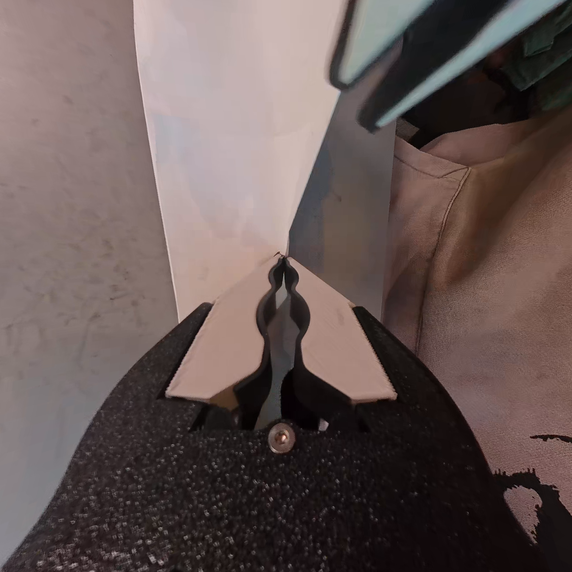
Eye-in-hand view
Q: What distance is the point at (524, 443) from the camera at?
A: About 155 millimeters.
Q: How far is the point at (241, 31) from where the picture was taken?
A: About 146 millimeters.
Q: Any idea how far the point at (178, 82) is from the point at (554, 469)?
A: About 314 millimeters.
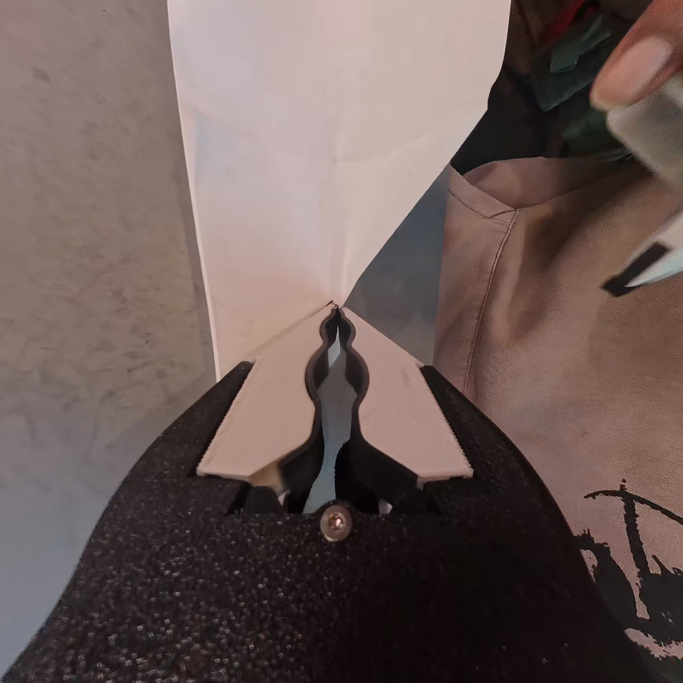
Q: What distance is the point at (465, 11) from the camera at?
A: About 126 millimeters.
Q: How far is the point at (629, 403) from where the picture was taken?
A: About 180 millimeters.
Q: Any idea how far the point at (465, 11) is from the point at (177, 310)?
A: About 179 millimeters.
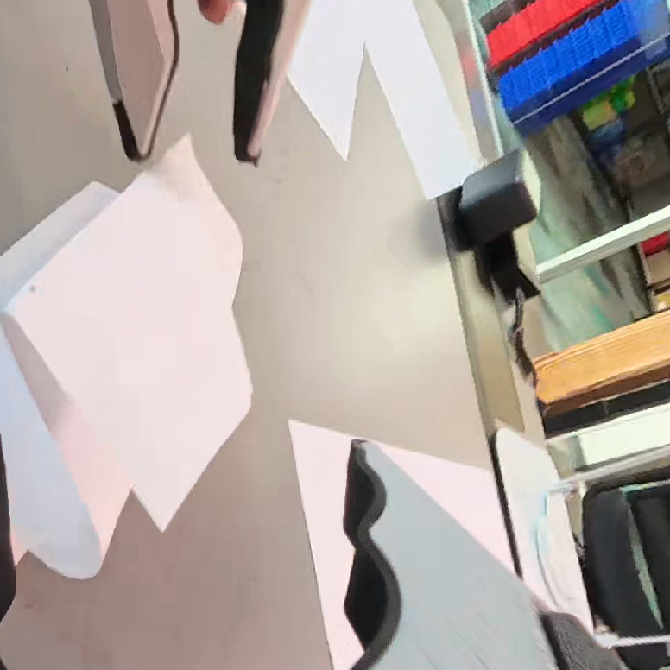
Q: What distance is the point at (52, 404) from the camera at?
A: About 166 millimeters.
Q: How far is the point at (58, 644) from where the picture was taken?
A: About 182 millimeters.
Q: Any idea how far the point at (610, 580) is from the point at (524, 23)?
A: About 4350 millimeters.
